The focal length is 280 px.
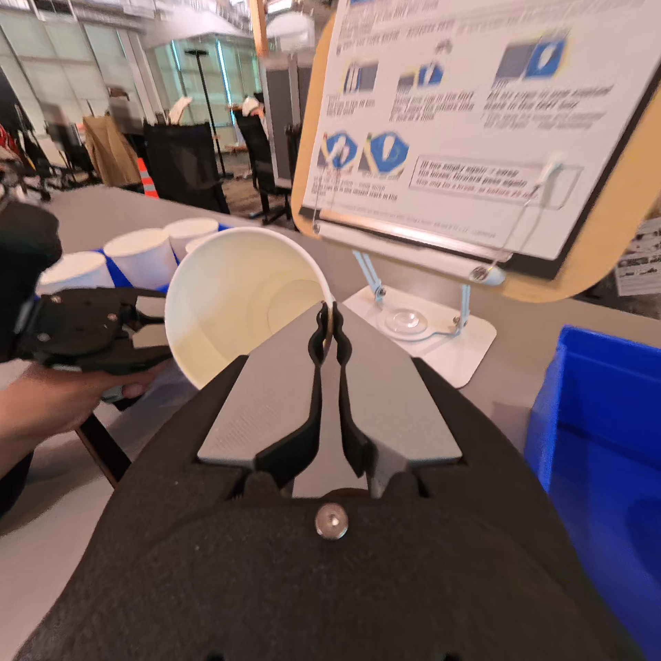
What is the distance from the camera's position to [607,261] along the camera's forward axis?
0.198 metres

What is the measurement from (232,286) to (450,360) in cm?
29.8

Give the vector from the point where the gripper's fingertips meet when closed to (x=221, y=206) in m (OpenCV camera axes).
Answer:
(-0.742, -0.826, 1.731)

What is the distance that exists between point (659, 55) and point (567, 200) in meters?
0.085

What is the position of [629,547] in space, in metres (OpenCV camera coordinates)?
(0.219, 0.160, 0.204)

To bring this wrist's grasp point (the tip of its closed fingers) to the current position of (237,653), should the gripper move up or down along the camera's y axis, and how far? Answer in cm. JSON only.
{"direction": "down", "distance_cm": 5.7}

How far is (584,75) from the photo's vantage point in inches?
7.49

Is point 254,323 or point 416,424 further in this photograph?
point 254,323

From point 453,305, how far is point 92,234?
3.216ft

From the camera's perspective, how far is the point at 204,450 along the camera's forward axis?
0.215 ft

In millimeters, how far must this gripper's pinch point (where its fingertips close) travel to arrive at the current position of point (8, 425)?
264

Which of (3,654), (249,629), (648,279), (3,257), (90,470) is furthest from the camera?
(648,279)

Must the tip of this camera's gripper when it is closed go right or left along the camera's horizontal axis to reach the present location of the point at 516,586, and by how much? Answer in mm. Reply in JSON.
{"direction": "right", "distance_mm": 29}

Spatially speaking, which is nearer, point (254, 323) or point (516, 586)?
point (516, 586)

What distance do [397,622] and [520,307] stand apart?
0.519 meters

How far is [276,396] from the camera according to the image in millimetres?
79

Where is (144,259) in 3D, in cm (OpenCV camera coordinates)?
(-27.1, -10.3, 40.5)

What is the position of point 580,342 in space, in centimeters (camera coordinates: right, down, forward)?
(22.4, 1.0, 24.8)

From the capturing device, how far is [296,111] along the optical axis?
2.446 feet

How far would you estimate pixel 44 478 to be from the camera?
0.848ft

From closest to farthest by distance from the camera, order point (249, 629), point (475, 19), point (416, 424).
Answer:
point (249, 629)
point (416, 424)
point (475, 19)

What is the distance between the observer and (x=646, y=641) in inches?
6.62

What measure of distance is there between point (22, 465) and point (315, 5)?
747.3 centimetres

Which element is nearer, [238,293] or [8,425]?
[238,293]

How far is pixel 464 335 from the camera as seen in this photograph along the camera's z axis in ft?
1.302

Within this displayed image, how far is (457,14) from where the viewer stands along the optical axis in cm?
22.9

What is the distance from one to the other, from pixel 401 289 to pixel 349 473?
0.348m
